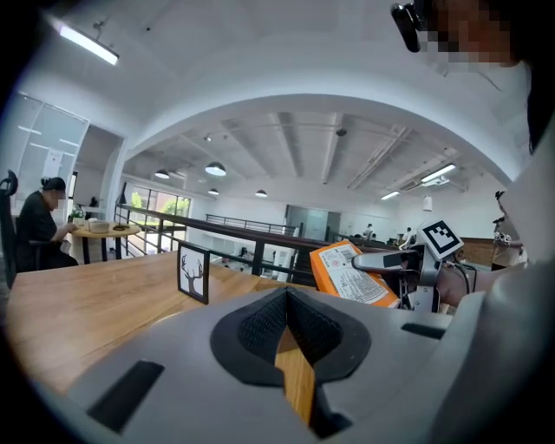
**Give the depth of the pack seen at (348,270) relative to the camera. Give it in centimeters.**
19.5

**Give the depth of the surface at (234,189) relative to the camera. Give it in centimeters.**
657.5

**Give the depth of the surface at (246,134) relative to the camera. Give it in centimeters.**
371.9

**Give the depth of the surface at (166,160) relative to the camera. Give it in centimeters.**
459.5

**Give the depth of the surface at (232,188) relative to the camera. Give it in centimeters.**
658.4

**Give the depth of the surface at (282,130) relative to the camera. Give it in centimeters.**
337.6

